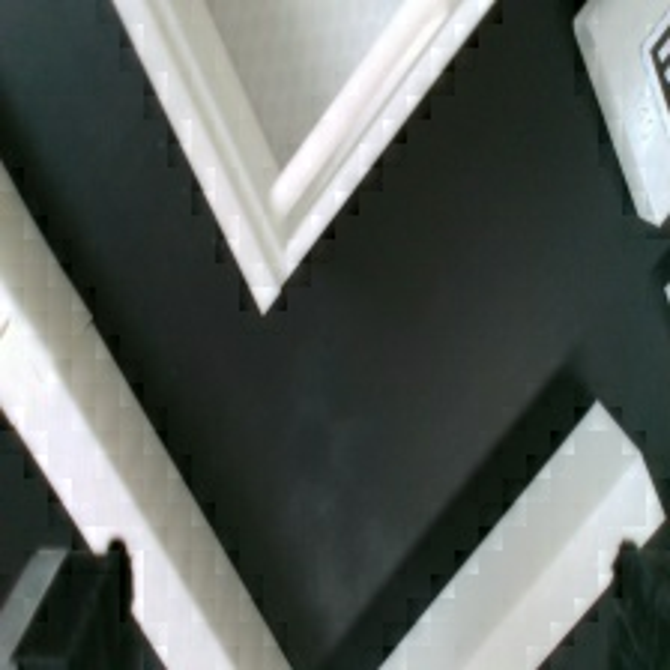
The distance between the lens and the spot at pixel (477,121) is 0.184 m.
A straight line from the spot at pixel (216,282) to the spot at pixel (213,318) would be 0.009 m long.
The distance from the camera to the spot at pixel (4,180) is 0.178 m.
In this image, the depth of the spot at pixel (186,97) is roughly 0.122 m.
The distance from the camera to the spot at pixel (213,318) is 0.193 m.
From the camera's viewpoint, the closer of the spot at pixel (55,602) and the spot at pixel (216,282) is the spot at pixel (55,602).
